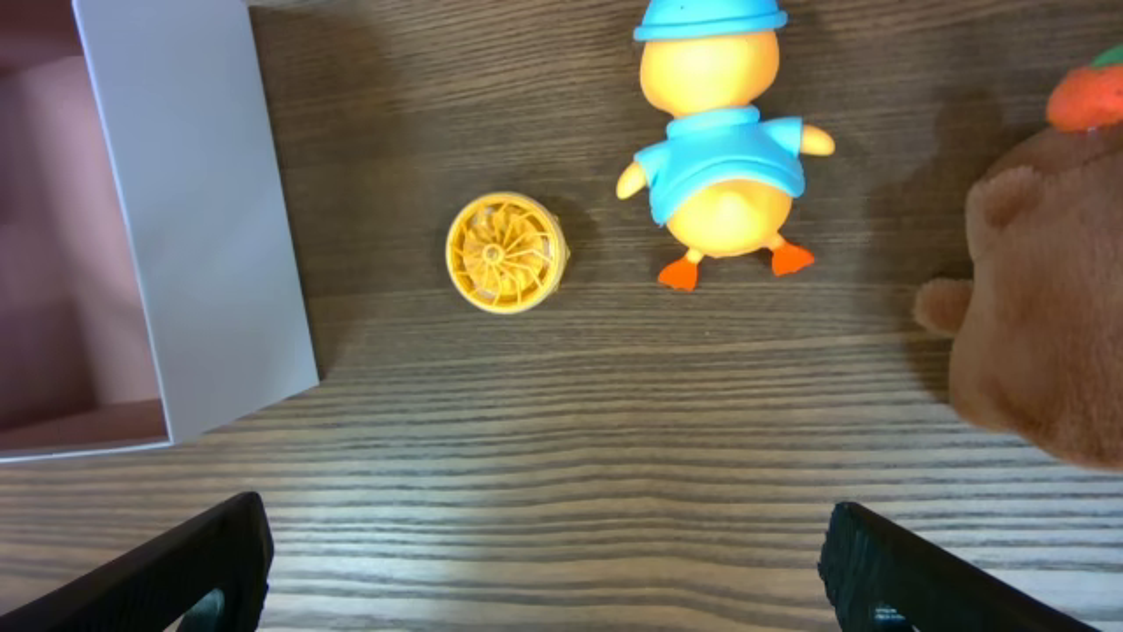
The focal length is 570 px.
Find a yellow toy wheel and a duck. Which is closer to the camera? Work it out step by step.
Yellow toy wheel: pixel (504, 253), depth ≈ 24.0 cm
Duck: pixel (720, 172), depth ≈ 19.6 cm
Compare the depths: 19.6 < 24.0
Closer: duck
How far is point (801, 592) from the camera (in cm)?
25.9
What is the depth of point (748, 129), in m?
0.207
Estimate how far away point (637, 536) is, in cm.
27.0
